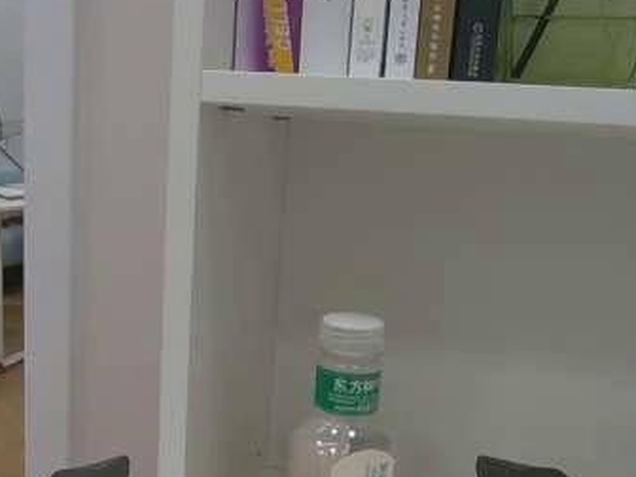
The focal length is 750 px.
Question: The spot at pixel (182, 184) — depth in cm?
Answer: The camera is 43.3 centimetres from the spot at pixel (182, 184).

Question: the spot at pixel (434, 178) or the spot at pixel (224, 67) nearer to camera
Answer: The spot at pixel (224, 67).

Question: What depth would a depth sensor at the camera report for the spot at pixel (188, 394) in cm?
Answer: Its depth is about 45.1 centimetres.

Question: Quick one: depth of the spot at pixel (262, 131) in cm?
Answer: Maybe 57.4 centimetres.

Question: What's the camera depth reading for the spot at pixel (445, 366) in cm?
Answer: Depth: 66.1 centimetres.

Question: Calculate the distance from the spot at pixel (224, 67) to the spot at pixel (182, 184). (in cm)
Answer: Around 8.3 centimetres.

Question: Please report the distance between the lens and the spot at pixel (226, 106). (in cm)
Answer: It's roughly 46.2 centimetres from the lens.

